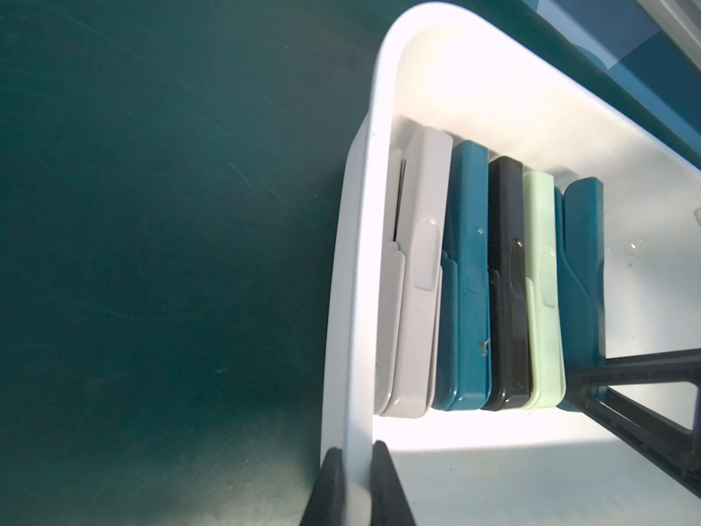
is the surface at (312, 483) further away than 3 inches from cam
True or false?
True.
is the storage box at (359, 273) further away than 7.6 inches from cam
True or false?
False.
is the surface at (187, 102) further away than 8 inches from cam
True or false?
False.
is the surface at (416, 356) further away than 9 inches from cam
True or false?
False.
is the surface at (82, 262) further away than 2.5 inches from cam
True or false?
True.
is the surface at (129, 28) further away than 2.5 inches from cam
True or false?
True.
